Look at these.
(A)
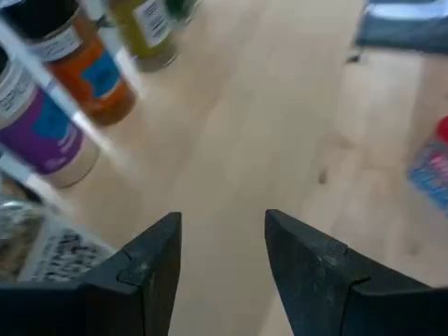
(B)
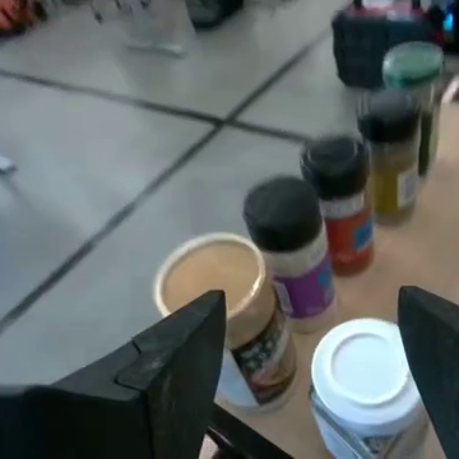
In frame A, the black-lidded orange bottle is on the left.
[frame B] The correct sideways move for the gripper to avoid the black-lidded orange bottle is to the left.
